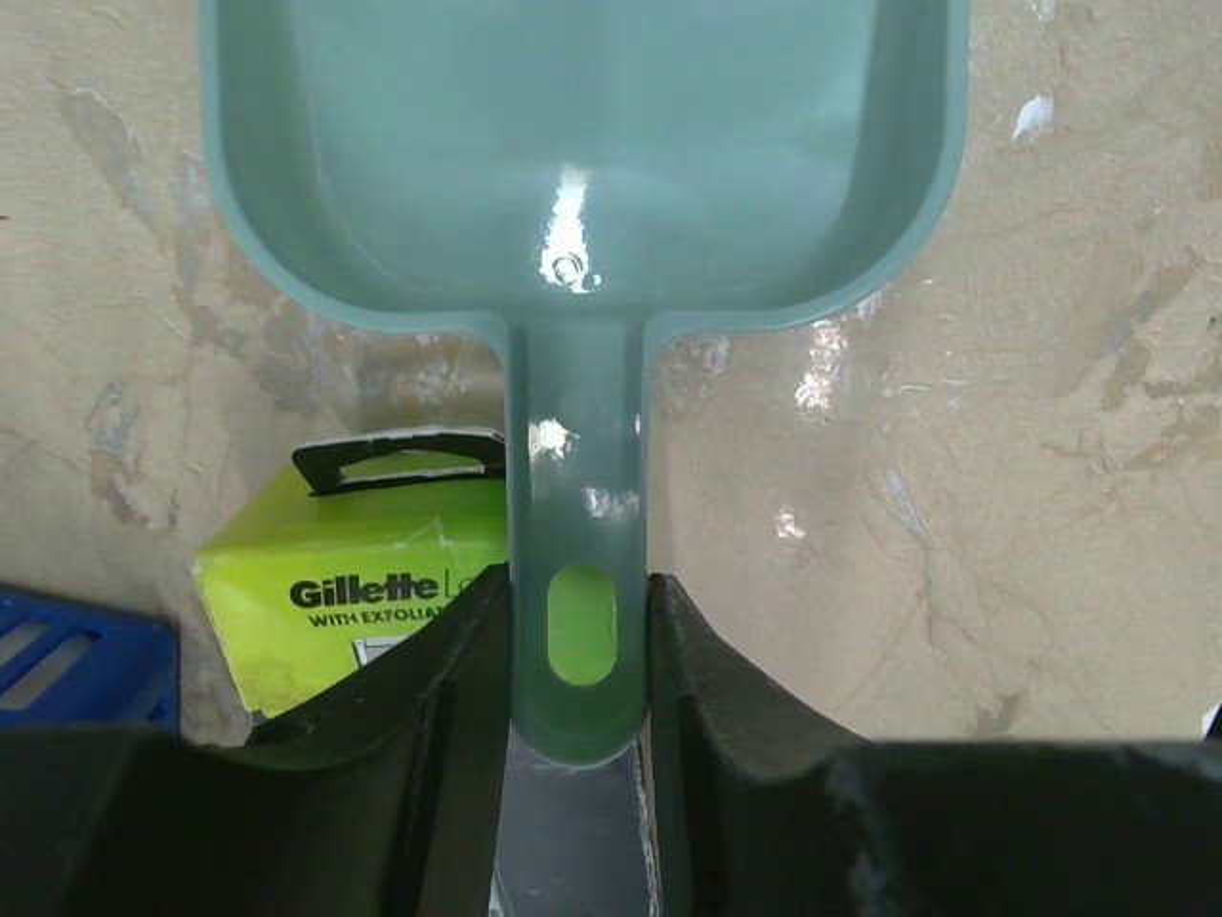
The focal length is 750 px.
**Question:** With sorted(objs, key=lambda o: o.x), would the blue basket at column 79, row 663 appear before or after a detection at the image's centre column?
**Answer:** before

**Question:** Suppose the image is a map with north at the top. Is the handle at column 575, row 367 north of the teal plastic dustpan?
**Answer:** no

